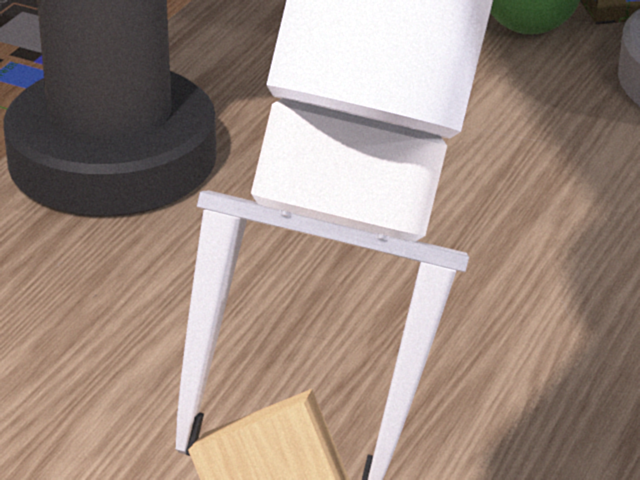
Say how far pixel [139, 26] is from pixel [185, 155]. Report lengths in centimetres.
7.9 centimeters
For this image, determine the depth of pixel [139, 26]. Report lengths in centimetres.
97.8 centimeters
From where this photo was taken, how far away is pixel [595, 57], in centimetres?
116.9 centimeters
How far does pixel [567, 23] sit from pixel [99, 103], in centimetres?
36.2 centimeters
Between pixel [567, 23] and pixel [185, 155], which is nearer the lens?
pixel [185, 155]
